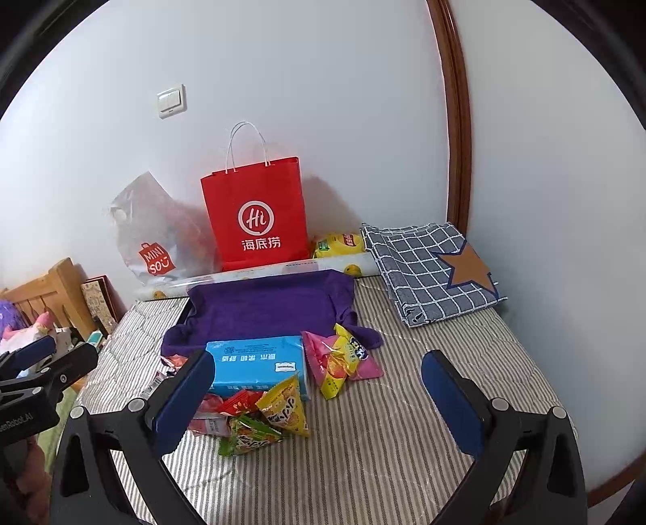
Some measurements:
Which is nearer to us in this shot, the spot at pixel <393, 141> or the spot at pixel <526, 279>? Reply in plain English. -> The nearer one is the spot at pixel <526, 279>.
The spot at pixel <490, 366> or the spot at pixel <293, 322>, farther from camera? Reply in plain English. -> My answer is the spot at pixel <293, 322>.
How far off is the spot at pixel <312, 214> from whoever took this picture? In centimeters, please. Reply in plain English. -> 68.5 cm.
